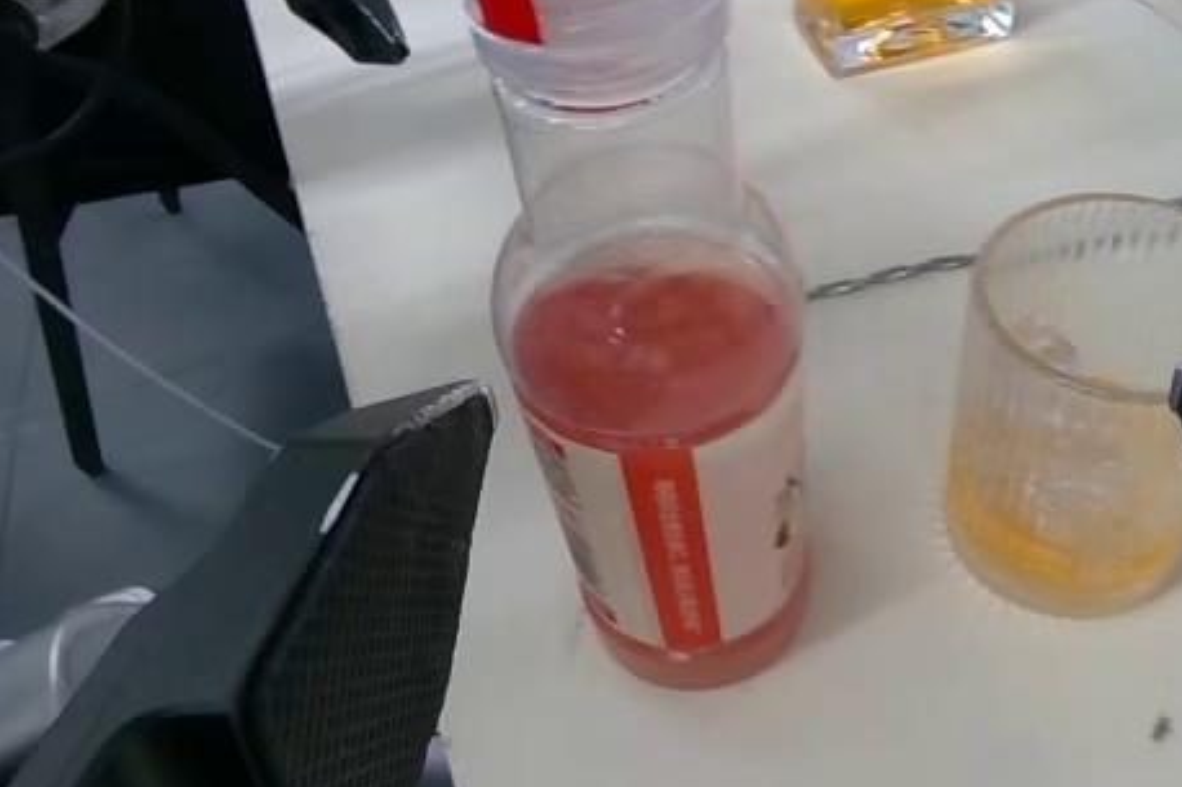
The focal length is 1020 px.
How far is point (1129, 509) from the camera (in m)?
0.24
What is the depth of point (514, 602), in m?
0.28
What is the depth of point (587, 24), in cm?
13.5
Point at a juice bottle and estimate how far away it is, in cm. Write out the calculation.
Location: (646, 279)
Endpoints: (493, 307), (780, 241)
Apparent span = sqrt((780 - 493)^2 + (307 - 241)^2) = 294 px
Physical span: about 5.5 cm
Depth = focal length * physical span / apparent span = 1020 * 5.5 / 294 = 19.1 cm
